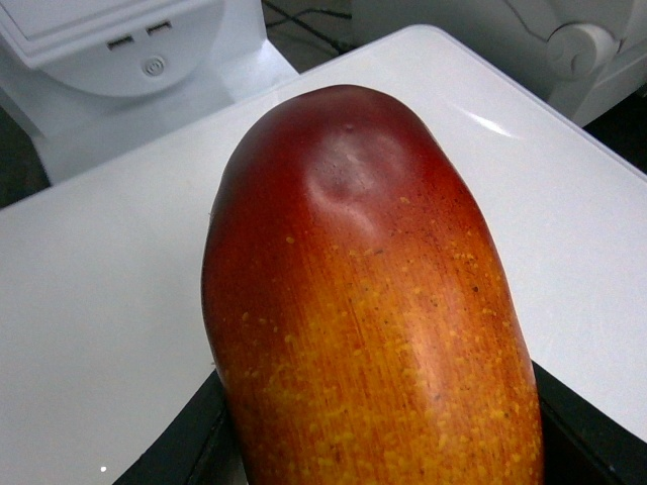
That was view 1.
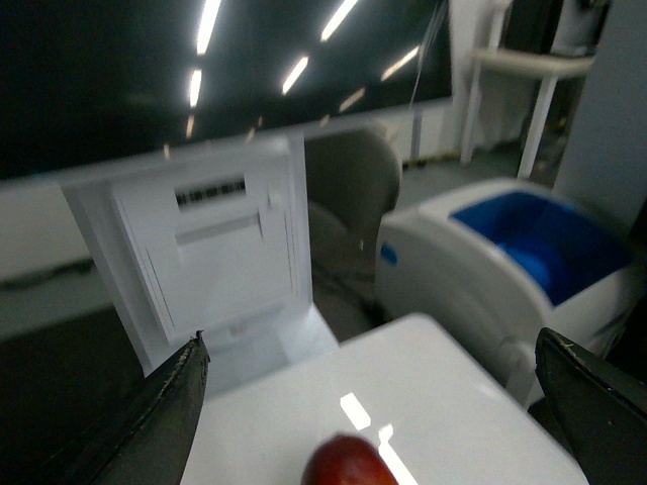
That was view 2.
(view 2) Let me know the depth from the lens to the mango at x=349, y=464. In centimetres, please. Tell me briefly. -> Close to 23.9cm.
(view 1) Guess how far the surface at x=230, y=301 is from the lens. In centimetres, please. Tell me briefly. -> About 7.0cm.
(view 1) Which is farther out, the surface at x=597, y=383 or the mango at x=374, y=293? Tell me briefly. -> The surface at x=597, y=383, I'd say.
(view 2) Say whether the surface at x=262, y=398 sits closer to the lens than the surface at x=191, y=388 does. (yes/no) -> no
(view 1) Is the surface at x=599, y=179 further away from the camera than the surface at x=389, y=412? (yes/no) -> yes
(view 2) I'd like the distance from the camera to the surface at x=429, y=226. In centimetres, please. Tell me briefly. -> Estimated at 41.6cm.
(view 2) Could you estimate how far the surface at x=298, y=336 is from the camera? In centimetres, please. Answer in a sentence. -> It's roughly 41.7cm from the lens.
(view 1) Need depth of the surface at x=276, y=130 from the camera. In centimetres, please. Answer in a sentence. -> The surface at x=276, y=130 sits about 8.0cm away.
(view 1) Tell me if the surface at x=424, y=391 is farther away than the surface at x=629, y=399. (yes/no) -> no
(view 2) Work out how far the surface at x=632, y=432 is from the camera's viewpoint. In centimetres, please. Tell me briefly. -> Depth: 7.2cm.
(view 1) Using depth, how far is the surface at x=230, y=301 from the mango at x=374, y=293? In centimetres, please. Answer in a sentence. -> It comes to 2.5cm.
